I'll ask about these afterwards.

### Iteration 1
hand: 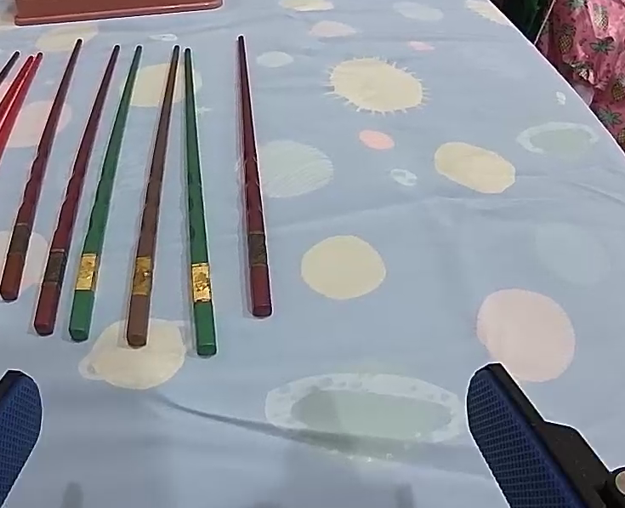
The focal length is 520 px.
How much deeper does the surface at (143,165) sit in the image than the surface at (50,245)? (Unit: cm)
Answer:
~4.8 cm.
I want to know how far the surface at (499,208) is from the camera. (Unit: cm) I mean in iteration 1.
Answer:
~26.0 cm.

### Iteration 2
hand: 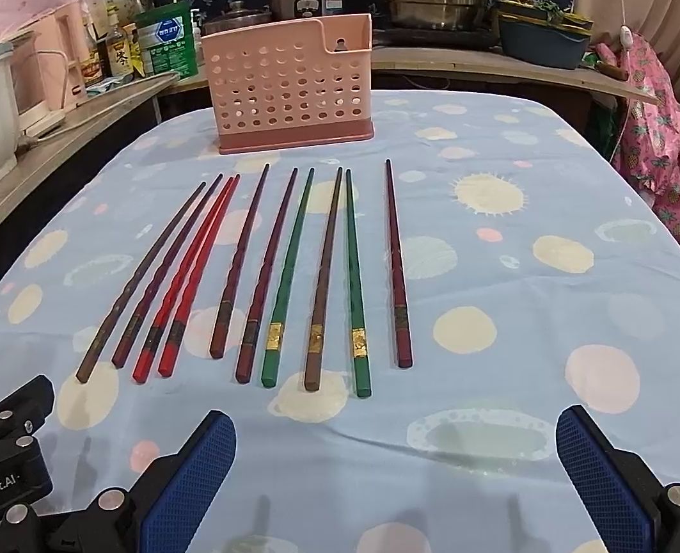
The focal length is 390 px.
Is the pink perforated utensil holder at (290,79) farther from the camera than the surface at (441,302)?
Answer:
Yes.
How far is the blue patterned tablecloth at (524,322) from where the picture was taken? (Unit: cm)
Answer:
~21.0 cm.

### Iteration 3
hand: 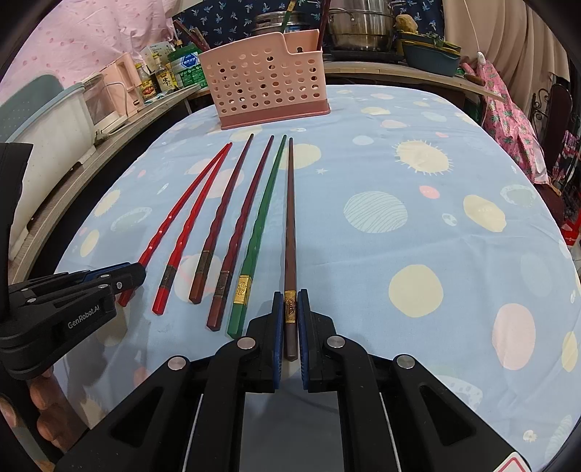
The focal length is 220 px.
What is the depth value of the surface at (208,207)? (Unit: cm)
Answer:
~20.1 cm.
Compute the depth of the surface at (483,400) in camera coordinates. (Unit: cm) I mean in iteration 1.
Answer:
~11.1 cm.
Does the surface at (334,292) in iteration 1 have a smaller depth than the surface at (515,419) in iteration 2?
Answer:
No.
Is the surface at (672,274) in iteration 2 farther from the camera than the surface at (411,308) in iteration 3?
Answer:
Yes.
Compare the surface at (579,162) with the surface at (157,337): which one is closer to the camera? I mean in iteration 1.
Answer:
The surface at (157,337).
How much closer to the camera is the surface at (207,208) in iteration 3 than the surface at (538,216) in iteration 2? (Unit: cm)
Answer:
9.1 cm.
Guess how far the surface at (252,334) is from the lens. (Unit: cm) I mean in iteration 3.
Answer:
~8.5 cm.
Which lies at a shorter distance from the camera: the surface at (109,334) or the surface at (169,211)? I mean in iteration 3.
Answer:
The surface at (109,334).
